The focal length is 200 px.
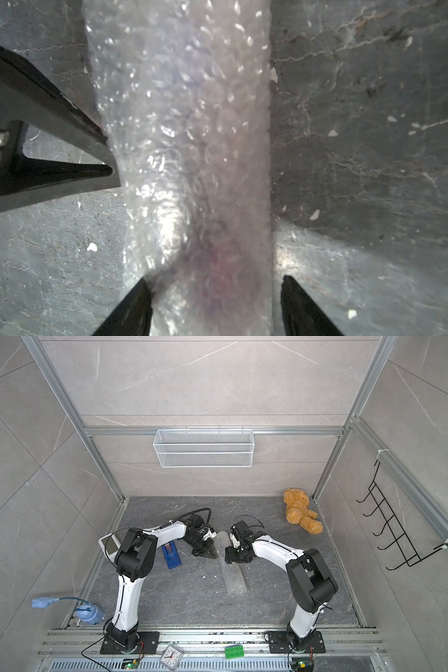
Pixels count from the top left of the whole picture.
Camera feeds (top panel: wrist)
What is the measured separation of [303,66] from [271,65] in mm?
17

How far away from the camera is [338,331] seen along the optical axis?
6.5cm

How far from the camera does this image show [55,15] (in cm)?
15.3

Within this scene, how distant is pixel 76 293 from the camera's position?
0.661 ft

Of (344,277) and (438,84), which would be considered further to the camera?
(344,277)

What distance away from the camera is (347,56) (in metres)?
0.104

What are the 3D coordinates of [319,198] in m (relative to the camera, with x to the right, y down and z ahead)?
(0.056, 0.017, 0.119)

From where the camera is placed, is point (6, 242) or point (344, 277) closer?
point (344, 277)

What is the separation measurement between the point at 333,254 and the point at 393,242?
31 mm

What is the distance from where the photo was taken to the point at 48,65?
0.163 metres

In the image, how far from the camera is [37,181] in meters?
0.099

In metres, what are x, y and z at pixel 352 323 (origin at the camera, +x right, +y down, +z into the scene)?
(0.080, 0.090, 0.125)

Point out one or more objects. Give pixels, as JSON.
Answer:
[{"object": "bubble wrap", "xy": [187, 129]}]

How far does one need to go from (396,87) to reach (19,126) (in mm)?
175

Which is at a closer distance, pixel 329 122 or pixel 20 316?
pixel 329 122

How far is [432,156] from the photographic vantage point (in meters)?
0.101

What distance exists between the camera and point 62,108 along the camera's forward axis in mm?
94

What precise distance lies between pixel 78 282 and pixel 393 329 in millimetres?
259
